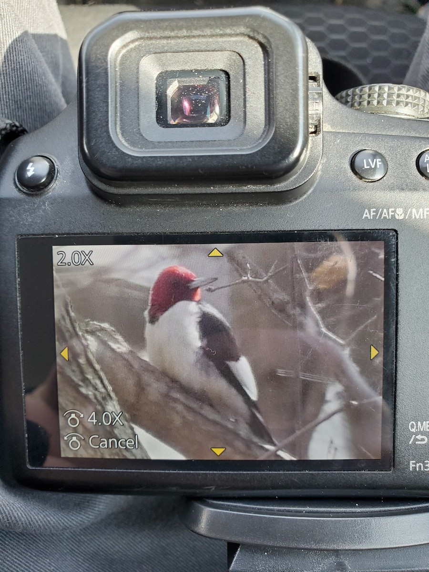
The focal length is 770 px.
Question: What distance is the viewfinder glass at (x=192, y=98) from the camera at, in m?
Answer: 0.141 m

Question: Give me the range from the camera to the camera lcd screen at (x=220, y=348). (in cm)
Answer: 14.7 cm

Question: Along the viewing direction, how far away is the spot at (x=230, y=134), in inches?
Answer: 5.5 in

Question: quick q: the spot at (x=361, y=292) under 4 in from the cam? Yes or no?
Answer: No

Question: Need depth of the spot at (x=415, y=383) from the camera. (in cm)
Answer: 14.7 cm

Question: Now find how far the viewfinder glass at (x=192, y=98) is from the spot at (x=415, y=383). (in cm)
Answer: 6.8 cm

